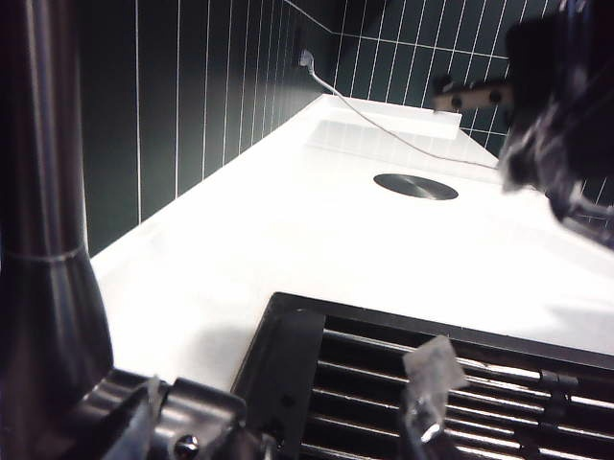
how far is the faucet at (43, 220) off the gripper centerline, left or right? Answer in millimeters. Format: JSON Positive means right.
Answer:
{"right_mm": -76}
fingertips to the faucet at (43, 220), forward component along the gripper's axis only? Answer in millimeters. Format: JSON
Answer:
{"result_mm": 56}
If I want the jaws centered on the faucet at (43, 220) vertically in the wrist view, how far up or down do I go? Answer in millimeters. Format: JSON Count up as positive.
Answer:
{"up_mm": 16}
